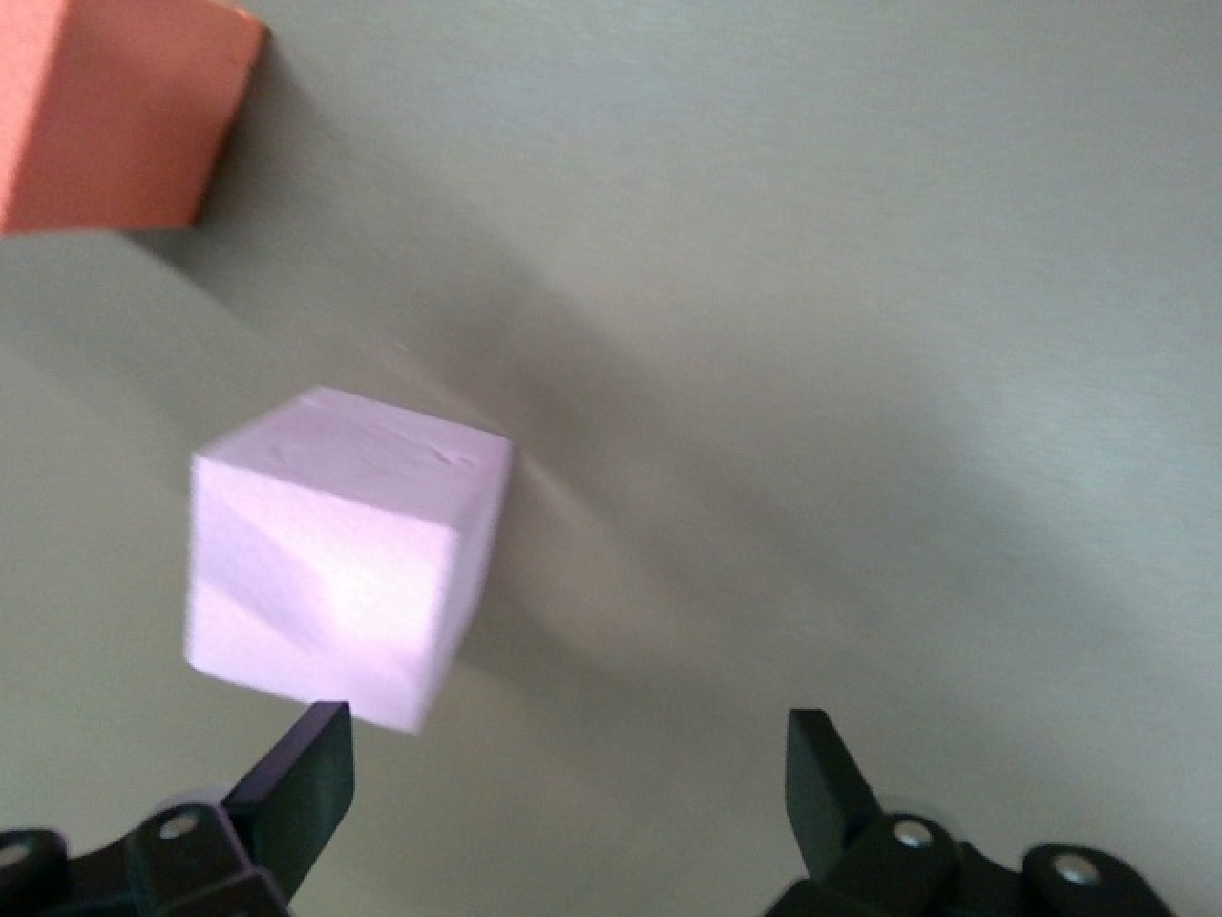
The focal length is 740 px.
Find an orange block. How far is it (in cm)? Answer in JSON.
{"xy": [121, 90], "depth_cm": 15.6}
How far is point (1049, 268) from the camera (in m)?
0.19
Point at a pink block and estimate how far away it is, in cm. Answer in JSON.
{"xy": [346, 514], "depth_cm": 16.3}
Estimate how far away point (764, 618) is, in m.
0.23
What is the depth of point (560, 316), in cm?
20.5
